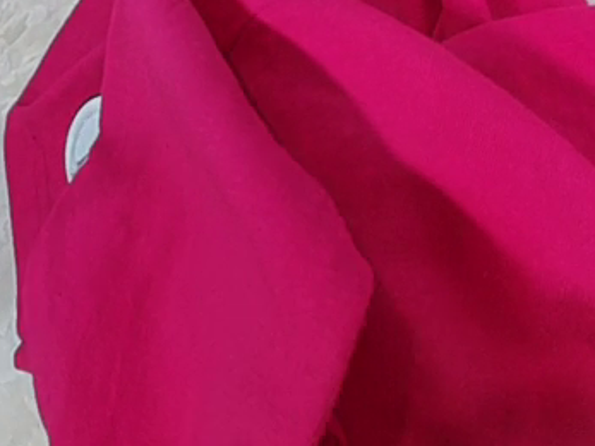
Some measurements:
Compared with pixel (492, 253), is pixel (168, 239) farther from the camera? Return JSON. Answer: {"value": true}
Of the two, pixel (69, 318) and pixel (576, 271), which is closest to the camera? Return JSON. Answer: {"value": "pixel (576, 271)"}
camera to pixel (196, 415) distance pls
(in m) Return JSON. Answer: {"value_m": 0.125}
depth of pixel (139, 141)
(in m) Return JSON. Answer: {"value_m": 0.151}
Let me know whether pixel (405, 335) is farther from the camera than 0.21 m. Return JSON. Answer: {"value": false}
